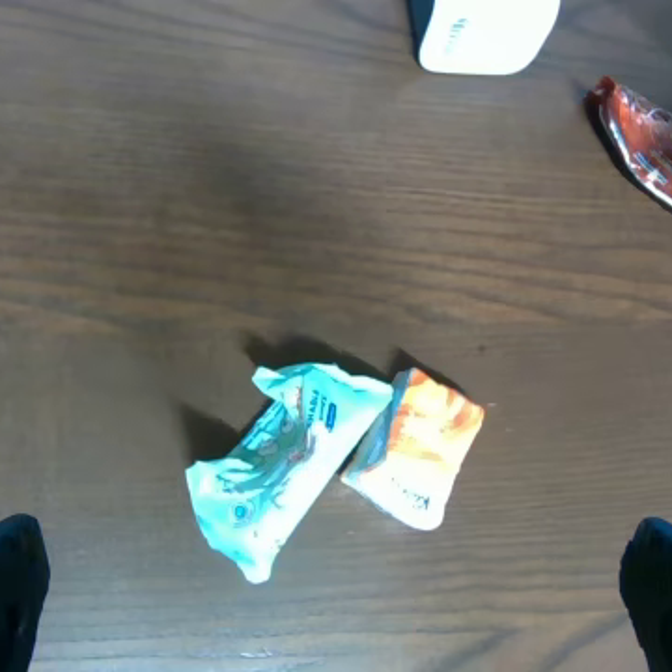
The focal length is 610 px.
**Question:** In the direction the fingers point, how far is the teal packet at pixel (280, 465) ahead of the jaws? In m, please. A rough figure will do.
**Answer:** About 0.17 meters along the axis.

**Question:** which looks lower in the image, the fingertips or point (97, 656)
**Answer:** Point (97, 656) is lower in the image.

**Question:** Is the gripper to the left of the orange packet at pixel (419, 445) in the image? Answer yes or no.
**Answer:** yes

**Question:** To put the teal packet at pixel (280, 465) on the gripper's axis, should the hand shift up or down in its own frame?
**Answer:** For pointing at the teal packet at pixel (280, 465), the required vertical shift in the gripper's frame is down.

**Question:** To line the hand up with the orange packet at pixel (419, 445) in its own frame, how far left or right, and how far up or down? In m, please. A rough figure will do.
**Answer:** Move the gripper 0.05 meters to the right and 0.12 meters down.

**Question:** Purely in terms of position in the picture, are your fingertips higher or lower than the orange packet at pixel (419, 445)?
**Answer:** The fingertips are lower in the picture.

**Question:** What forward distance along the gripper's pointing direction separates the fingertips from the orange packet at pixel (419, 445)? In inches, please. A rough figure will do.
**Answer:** Roughly 8 inches ahead of the tips.

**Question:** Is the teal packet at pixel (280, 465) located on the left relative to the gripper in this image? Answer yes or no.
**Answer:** yes

